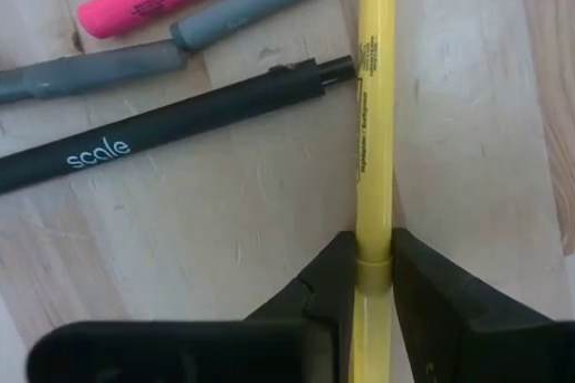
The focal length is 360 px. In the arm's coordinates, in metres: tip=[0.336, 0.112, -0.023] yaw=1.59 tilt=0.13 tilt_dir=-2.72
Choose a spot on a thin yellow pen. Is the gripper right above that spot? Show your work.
Thin yellow pen: pixel (373, 114)
Going straight down, the gripper lands at: (372, 246)
Error right in the image ≈ -0.001 m
Error up in the image ≈ 0.039 m
Image right, in the arm's axes = (cos(yaw), sin(yaw)) = (cos(1.59), sin(1.59)) = (-0.019, 1.000)
Image up, in the arm's axes = (-sin(yaw), cos(yaw)) = (-1.000, -0.019)
Move = error right · image right + error up · image up = -0.001 · (-0.019, 1.000) + 0.039 · (-1.000, -0.019) = (-0.039, -0.002) m
Target = tip + move = (0.336, 0.112) + (-0.039, -0.002) = (0.297, 0.110) m
Distance to move = √((-0.039)² + (-0.002)²) = 0.039 m
Lined up (within 0.02 m)? 0.039 ≥ 0.02, so no
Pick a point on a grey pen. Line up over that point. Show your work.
Grey pen: pixel (115, 57)
Going straight down, the gripper lands at: (372, 246)
Error right in the image ≈ -0.063 m
Error up in the image ≈ 0.052 m
Image right, in the arm's axes = (cos(yaw), sin(yaw)) = (cos(1.59), sin(1.59)) = (-0.019, 1.000)
Image up, in the arm's axes = (-sin(yaw), cos(yaw)) = (-1.000, -0.019)
Move = error right · image right + error up · image up = -0.063 · (-0.019, 1.000) + 0.052 · (-1.000, -0.019) = (-0.051, -0.064) m
Target = tip + move = (0.336, 0.112) + (-0.051, -0.064) = (0.285, 0.048) m
Distance to move = √((-0.051)² + (-0.064)²) = 0.082 m
Lined up before the move (within 0.02 m)? 0.082 ≥ 0.02, so no
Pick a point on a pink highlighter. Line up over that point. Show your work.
Pink highlighter: pixel (147, 1)
Going straight down, the gripper lands at: (372, 246)
Error right in the image ≈ -0.054 m
Error up in the image ≈ 0.064 m
Image right, in the arm's axes = (cos(yaw), sin(yaw)) = (cos(1.59), sin(1.59)) = (-0.019, 1.000)
Image up, in the arm's axes = (-sin(yaw), cos(yaw)) = (-1.000, -0.019)
Move = error right · image right + error up · image up = -0.054 · (-0.019, 1.000) + 0.064 · (-1.000, -0.019) = (-0.063, -0.055) m
Target = tip + move = (0.336, 0.112) + (-0.063, -0.055) = (0.273, 0.057) m
Distance to move = √((-0.063)² + (-0.055)²) = 0.084 m
Lined up before the move (within 0.02 m)? 0.084 ≥ 0.02, so no
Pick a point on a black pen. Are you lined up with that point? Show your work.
Black pen: pixel (147, 132)
Going straight down, the gripper lands at: (372, 246)
Error right in the image ≈ -0.056 m
Error up in the image ≈ 0.034 m
Image right, in the arm's axes = (cos(yaw), sin(yaw)) = (cos(1.59), sin(1.59)) = (-0.019, 1.000)
Image up, in the arm's axes = (-sin(yaw), cos(yaw)) = (-1.000, -0.019)
Move = error right · image right + error up · image up = -0.056 · (-0.019, 1.000) + 0.034 · (-1.000, -0.019) = (-0.033, -0.057) m
Target = tip + move = (0.336, 0.112) + (-0.033, -0.057) = (0.303, 0.055) m
Distance to move = √((-0.033)² + (-0.057)²) = 0.066 m
Lined up (within 0.02 m)? 0.066 ≥ 0.02, so no
